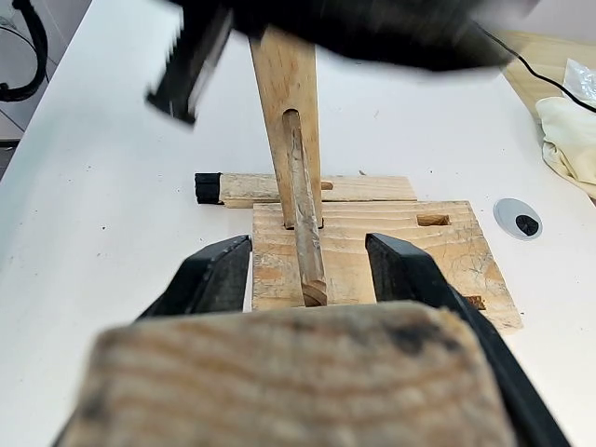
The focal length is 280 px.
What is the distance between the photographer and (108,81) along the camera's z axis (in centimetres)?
37.0

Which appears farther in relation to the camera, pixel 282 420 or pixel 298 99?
pixel 298 99

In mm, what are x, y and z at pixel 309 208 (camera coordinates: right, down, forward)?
(3, -11, 118)

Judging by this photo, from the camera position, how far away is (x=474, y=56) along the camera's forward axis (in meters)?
0.077

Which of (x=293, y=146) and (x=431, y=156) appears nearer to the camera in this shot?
(x=293, y=146)

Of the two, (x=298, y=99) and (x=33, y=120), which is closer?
(x=298, y=99)

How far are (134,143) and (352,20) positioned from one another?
0.323 meters

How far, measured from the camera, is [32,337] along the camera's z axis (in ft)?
0.734

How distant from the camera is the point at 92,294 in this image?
24.3cm

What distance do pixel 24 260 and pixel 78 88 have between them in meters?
0.241

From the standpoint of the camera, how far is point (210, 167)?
0.315 metres

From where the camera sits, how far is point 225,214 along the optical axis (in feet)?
0.943

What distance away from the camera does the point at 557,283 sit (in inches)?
10.83

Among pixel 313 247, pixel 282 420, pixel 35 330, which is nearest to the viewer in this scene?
pixel 282 420

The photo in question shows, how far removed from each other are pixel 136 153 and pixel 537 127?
1.681 ft

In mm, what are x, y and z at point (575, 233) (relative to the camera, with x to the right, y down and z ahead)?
(296, 0, 305)

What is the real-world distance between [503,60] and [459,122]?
1.158 feet

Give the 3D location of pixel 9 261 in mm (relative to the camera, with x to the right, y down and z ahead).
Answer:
(-265, 25, 252)

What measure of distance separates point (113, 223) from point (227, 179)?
0.118 meters

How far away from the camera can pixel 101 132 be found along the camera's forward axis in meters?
0.328

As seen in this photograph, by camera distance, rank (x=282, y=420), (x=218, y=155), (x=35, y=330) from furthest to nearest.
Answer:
(x=218, y=155) → (x=35, y=330) → (x=282, y=420)

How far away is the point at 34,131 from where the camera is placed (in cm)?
32.4

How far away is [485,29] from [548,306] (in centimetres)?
29.2
